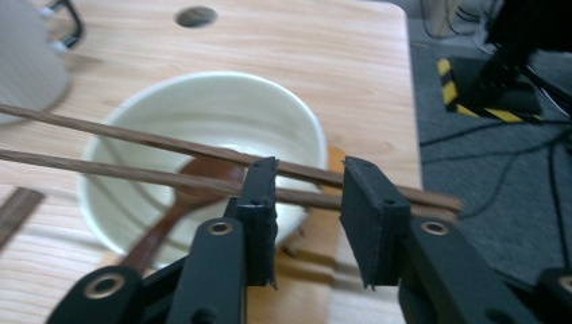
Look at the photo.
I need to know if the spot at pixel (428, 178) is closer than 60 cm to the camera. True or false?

false

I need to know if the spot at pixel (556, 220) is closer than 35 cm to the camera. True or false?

false

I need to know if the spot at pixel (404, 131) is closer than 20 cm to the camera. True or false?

false

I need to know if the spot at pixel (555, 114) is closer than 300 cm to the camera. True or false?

true

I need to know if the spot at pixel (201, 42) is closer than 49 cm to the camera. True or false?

true

